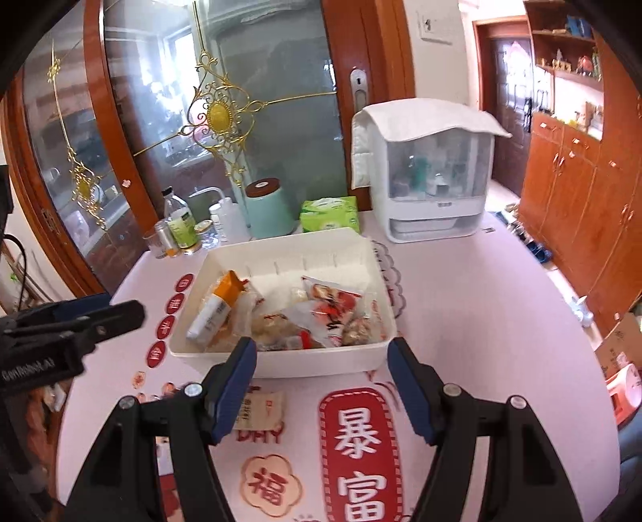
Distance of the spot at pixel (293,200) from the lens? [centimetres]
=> I'd say 65.3 cm.
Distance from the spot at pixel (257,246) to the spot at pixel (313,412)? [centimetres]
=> 30.7 cm or so.
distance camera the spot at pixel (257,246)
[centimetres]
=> It's about 45.0 cm away.
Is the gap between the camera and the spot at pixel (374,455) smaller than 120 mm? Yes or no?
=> no
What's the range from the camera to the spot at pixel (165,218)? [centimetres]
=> 57.9 cm from the camera.
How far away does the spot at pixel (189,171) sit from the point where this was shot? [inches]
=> Maybe 22.0 in.
